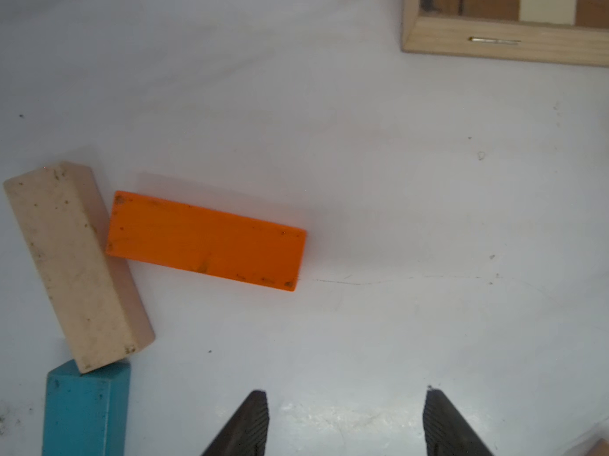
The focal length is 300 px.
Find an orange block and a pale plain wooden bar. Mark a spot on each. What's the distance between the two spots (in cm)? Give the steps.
Orange block: at (161, 231), depth ≈ 13.8 cm
Pale plain wooden bar: at (55, 198), depth ≈ 13.3 cm
Gap in the image plane ≈ 4.6 cm
Depth gap = 13.8 - 13.3 = 0.5 cm
Total distance = √(gap in the image plane² + depth gap²) = √(4.6² + 0.5²) = 4.6 cm
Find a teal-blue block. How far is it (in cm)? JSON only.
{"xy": [84, 398], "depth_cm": 14.0}
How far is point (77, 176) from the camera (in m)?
0.14
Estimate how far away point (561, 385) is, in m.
0.17
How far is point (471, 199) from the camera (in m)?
0.16
